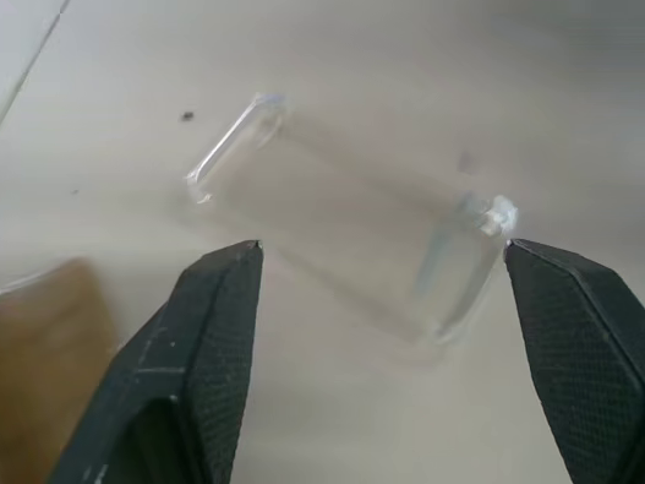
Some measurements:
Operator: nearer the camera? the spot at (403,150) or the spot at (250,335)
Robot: the spot at (250,335)
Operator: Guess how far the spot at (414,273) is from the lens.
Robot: 183 millimetres
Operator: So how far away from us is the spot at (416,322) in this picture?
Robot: 173 millimetres
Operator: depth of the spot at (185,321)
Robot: 68 millimetres
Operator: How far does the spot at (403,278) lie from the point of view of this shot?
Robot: 183 millimetres
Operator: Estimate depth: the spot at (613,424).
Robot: 62 millimetres
